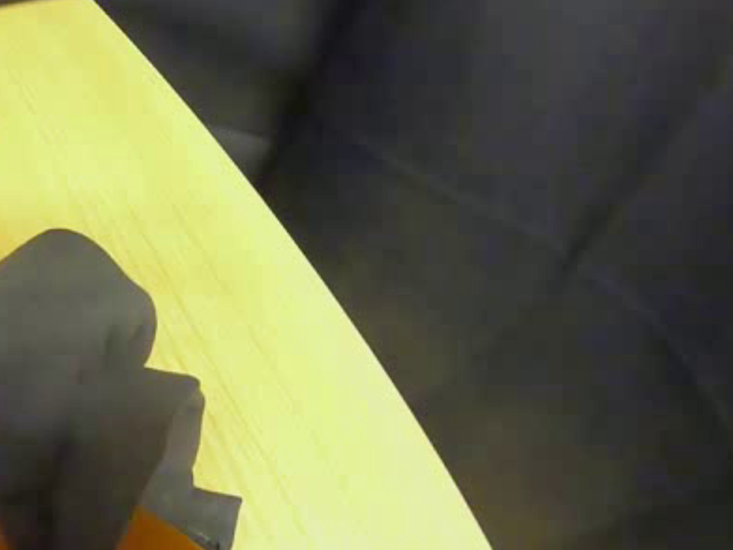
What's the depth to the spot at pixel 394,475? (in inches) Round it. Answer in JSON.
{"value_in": 9}
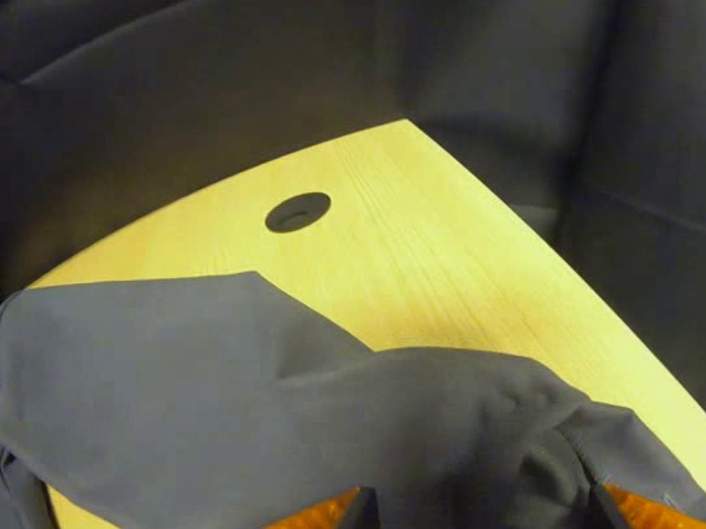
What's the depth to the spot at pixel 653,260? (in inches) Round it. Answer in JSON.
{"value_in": 14}
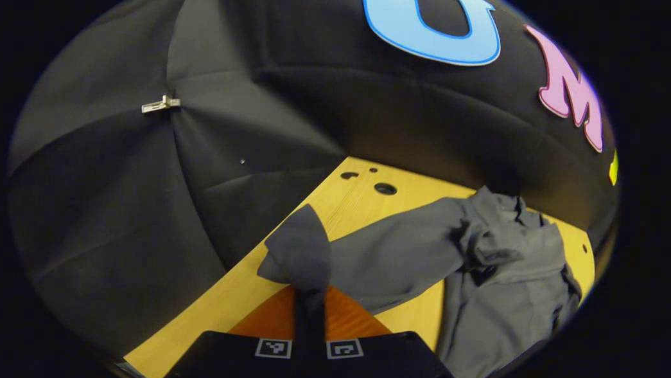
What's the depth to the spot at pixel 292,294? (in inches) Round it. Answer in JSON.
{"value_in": 5}
